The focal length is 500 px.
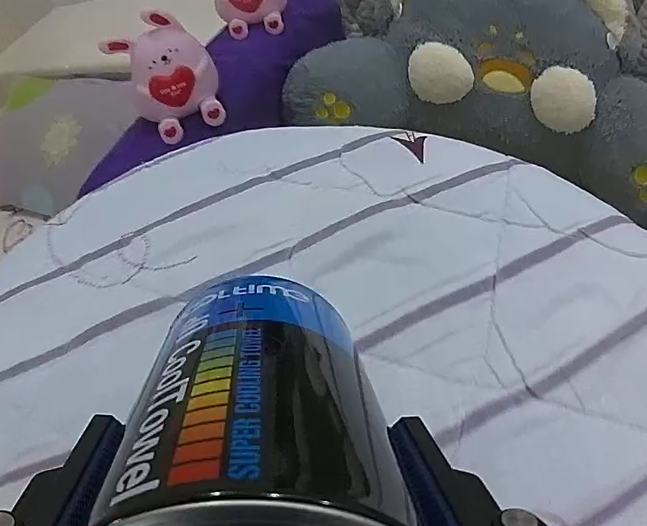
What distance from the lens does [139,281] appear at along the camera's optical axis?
0.282 metres

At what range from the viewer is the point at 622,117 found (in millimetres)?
564

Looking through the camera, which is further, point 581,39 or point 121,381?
point 581,39

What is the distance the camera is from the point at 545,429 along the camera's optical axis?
199mm

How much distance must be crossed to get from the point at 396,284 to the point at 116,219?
191 millimetres

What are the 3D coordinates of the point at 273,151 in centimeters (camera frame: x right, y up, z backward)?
(-3.2, 7.5, -32.8)

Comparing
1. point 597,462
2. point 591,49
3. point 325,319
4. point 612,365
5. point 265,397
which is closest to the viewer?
point 265,397

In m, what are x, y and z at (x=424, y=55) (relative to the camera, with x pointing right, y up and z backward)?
(0.150, 0.294, -0.661)

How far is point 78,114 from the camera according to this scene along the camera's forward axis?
92.7 centimetres

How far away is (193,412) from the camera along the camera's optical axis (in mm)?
79

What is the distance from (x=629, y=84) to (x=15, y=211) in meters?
1.249

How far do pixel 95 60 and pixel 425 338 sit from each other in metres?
1.109

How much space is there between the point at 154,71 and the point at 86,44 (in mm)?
767

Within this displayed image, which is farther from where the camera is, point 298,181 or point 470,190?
point 298,181

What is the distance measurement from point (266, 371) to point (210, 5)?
120.1 cm

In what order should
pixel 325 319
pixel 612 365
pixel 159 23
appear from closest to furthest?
pixel 325 319 → pixel 612 365 → pixel 159 23

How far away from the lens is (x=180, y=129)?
1.921 ft

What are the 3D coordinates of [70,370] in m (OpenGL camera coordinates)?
(-0.143, -0.060, -0.252)

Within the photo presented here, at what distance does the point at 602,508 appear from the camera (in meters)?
0.173

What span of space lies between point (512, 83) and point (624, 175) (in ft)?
0.644

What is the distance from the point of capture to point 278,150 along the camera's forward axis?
32.8 centimetres

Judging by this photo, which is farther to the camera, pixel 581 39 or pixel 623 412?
pixel 581 39

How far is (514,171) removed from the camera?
11.42 inches
